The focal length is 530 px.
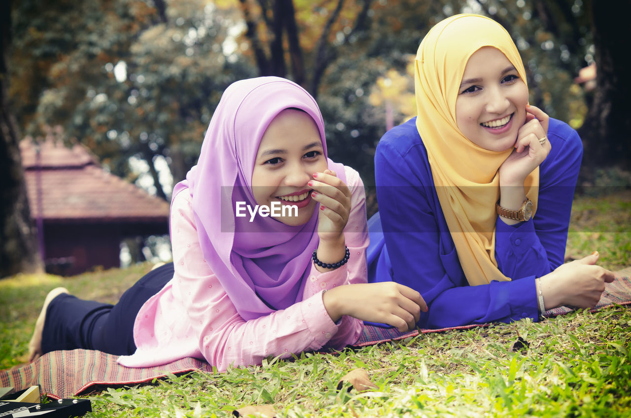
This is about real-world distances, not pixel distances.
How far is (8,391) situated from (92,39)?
984 cm

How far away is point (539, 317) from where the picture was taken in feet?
7.44

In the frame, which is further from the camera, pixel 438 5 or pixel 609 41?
pixel 438 5

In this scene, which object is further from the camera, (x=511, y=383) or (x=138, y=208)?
(x=138, y=208)

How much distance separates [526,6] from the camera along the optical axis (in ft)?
38.2

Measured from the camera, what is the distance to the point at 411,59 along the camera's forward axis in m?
12.3

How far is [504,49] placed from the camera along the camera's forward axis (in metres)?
2.16

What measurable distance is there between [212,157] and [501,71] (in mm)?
1255

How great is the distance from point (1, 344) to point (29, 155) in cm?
1101

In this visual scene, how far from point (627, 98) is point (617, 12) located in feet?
3.38

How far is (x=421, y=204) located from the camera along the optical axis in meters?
2.35

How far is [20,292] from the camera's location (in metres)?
6.39

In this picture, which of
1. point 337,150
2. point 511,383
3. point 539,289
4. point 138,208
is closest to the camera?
point 511,383

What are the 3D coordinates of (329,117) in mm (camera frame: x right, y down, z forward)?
(288, -1873, 10773)

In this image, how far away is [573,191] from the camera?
245cm

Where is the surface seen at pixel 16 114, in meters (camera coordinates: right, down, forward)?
(-7.39, -2.35, 13.01)

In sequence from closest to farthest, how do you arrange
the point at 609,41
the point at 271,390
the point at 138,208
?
1. the point at 271,390
2. the point at 609,41
3. the point at 138,208

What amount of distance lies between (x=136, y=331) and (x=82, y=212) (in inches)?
406

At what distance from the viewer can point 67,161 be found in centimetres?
1317

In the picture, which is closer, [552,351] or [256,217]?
[552,351]

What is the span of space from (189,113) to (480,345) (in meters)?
10.1

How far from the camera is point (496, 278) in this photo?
2385mm

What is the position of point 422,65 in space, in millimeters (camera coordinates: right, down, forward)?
(487, -650, 2389)
